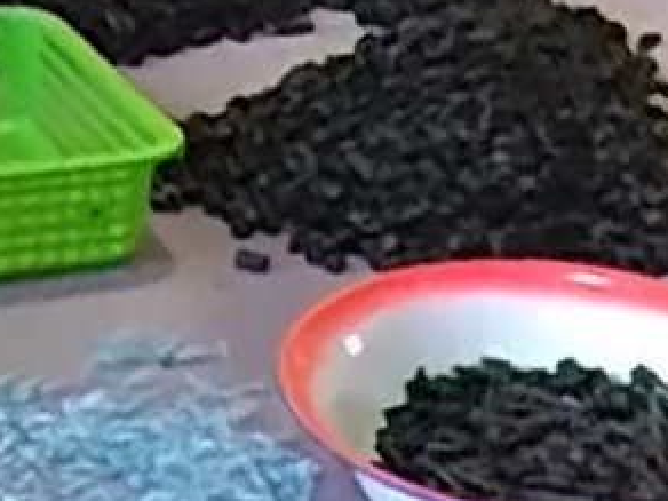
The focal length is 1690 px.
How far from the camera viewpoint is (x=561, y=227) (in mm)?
1002

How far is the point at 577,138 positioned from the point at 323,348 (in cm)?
32.5

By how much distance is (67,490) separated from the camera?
2.440 ft

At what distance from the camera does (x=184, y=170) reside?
1078 millimetres

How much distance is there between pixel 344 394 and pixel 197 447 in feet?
0.240

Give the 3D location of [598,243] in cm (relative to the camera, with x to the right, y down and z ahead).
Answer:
(15.7, -0.4, 100.3)

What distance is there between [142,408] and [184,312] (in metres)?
0.110

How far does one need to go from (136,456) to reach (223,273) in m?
0.210

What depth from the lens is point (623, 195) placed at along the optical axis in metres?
1.031

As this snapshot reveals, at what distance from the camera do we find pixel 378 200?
40.30 inches

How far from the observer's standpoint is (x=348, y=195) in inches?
40.38

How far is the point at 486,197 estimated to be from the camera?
3.306 ft

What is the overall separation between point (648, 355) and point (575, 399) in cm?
4.5

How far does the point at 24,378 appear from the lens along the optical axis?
829mm

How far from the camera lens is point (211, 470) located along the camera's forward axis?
30.09 inches

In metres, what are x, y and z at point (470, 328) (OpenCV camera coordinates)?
(0.067, 0.038, 0.831)

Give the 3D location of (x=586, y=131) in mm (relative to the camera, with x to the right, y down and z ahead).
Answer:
(159, -75, 1066)
